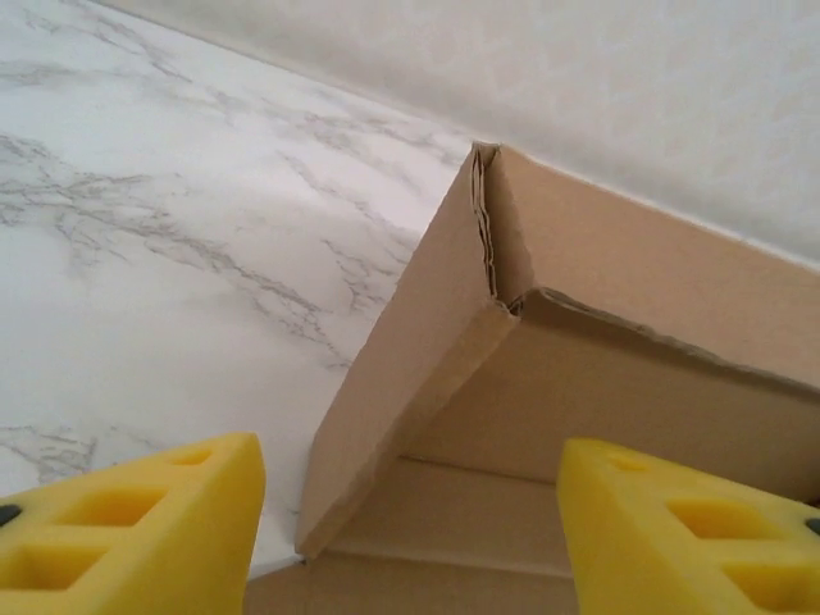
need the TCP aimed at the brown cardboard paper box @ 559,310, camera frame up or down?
up
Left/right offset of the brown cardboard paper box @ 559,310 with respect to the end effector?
1.1 in to the right
